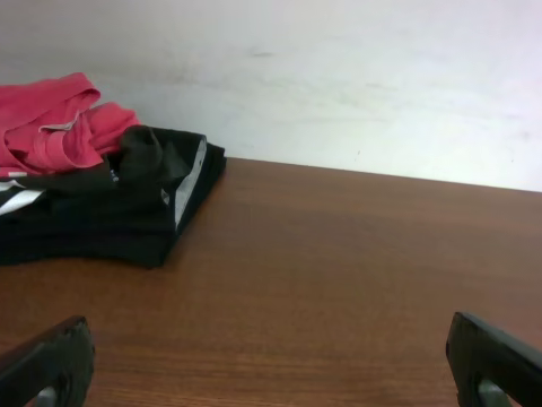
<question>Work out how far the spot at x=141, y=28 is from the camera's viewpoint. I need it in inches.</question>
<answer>approx. 21.1in</answer>
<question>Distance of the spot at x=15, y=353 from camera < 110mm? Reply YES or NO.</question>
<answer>YES</answer>
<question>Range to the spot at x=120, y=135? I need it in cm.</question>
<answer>approx. 39.5cm</answer>
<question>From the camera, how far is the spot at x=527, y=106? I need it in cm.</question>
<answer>approx. 57.6cm</answer>
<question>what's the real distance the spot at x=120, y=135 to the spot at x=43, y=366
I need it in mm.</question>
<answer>approx. 356mm</answer>
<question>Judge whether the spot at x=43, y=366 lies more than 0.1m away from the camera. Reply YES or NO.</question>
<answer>NO</answer>
